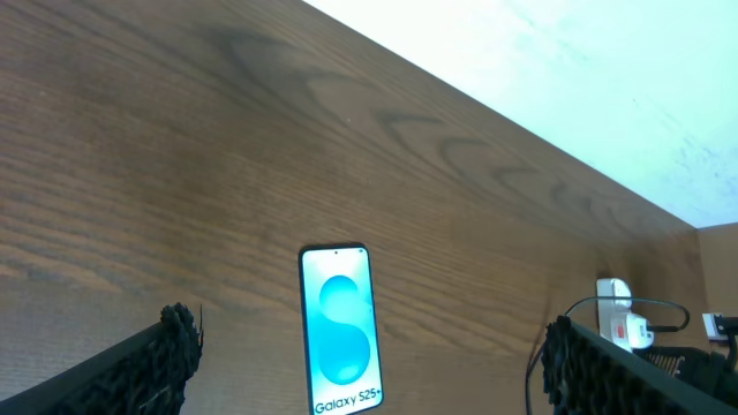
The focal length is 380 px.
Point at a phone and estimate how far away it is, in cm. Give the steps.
Pixel: (339, 317)
Edge pixels: (303, 331), (376, 326)
Size in the image = √((376 - 303)² + (331 - 326)²) = 73 px
Physical size ≈ 7.5 cm
Distance from the camera = focal length × physical size / size in the image = 380 × 7.5 / 73 = 39.0 cm
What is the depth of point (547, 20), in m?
0.42
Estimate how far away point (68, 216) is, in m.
0.28
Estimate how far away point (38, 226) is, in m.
0.27
